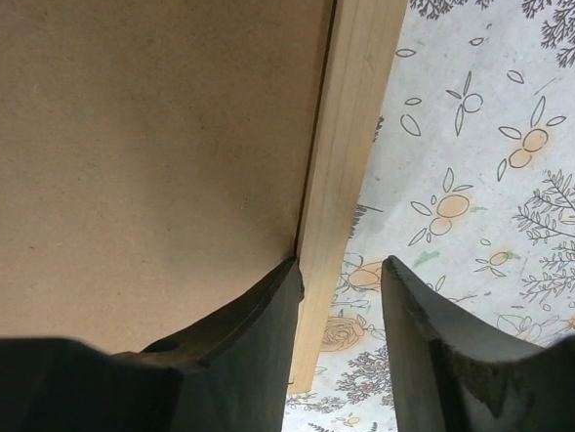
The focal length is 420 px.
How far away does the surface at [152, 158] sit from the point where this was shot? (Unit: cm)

~11.8 cm

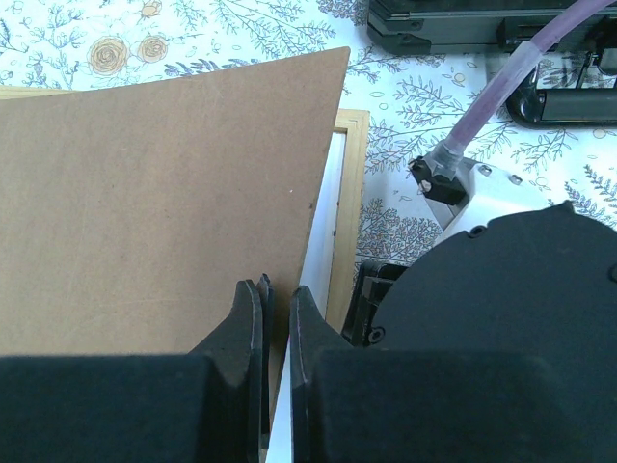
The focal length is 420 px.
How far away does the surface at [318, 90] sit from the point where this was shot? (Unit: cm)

~15.3 cm

